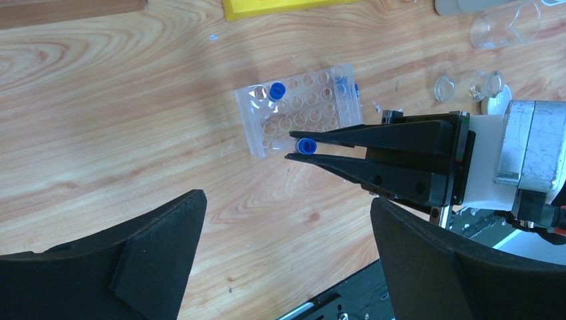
Q: Estimate the camera's range to the blue cap seen at column 305, row 143.
a) 0.150 metres
b) 0.236 metres
c) 0.095 metres
A: b) 0.236 metres
Q: The blue cap seen at column 305, row 143 is to the right of the end effector, true?
a) No
b) Yes
A: b) Yes
